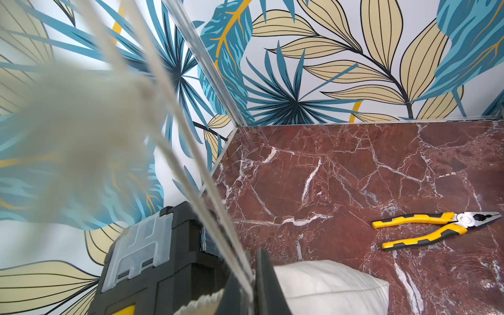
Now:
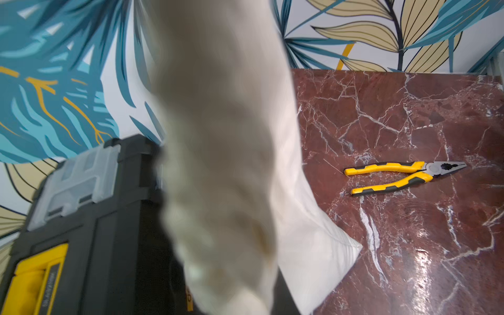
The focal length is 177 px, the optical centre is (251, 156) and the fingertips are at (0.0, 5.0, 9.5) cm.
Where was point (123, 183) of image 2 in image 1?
[177, 247]
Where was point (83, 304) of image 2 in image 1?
out of view
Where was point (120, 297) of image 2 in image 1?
out of view
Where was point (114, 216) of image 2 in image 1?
[172, 279]
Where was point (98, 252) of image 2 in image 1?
[160, 314]
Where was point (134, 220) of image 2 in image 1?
[187, 283]
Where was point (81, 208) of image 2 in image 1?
[143, 271]
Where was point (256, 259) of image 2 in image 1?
out of view
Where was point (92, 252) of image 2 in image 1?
[155, 314]
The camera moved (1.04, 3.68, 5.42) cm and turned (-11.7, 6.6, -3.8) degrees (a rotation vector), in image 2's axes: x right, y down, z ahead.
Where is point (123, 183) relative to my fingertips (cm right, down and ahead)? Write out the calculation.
In image 1: (177, 247)
Lens distortion: small
Without the rotation = (177, 247) rotated by (11.7, -6.6, 3.8) degrees = (154, 203)
Disparity in x = 154 - 123 = 31 px
Pixels from centre = 154 - 251 = -97 px
Depth = (focal length · move right - pixels from centre · move ahead) / disparity = (177 · 1.04 - (-97) · 5.42) / 31 = (184.08 - (-525.74)) / 31 = 709.82 / 31 = 22.9 cm
Right of the camera ≈ -16.7 cm
Down from the camera ≈ 3.2 cm
Offset = (right, down, depth) - fingertips = (-16.7, 3.2, 22.9) - (0.0, 5.0, 9.5) = (-16.7, -1.8, 13.4) cm
Between the fingers? no
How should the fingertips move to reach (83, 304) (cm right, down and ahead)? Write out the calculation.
In image 1: out of view, so can't triangulate
Depth ≈ 17.1 cm
Right of the camera ≈ -16.3 cm
Down from the camera ≈ 13.5 cm
Offset = (right, down, depth) - fingertips = (-16.3, 13.5, 17.1) - (0.0, 5.0, 9.5) = (-16.3, 8.5, 7.6) cm
Between the fingers? no
